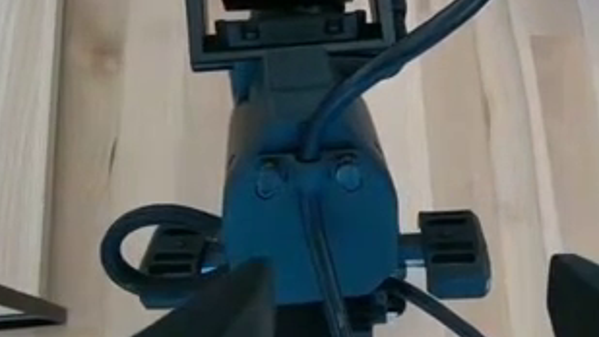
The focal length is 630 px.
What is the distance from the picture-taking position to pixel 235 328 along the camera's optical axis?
79 millimetres

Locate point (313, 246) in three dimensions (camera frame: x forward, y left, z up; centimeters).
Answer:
(20.7, -0.5, -2.6)

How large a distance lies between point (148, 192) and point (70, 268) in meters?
0.075

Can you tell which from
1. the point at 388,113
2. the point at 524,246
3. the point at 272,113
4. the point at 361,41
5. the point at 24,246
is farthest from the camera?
the point at 388,113

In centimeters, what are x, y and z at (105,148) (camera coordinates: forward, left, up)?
(48.8, 14.5, 1.5)

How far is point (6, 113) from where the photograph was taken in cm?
44.9

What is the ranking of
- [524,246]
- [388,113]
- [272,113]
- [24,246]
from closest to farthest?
[272,113] → [24,246] → [524,246] → [388,113]

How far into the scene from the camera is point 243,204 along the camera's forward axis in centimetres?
20.2

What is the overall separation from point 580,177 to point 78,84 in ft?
1.311

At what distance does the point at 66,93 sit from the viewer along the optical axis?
0.503 meters

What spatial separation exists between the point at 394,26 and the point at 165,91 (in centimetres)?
30.2

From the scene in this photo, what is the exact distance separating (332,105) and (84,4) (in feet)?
1.319

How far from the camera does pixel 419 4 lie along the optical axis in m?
0.524

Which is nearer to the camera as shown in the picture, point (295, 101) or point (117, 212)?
point (295, 101)

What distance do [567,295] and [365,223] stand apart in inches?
4.56

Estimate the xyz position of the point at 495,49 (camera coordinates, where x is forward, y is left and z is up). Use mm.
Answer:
(509, -163, 99)

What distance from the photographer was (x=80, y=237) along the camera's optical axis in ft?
1.529

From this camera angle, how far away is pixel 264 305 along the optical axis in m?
0.093

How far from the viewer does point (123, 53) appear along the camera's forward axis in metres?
0.515

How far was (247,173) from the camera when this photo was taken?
19.9cm

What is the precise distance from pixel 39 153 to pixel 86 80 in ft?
0.298

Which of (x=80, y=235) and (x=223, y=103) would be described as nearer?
(x=80, y=235)
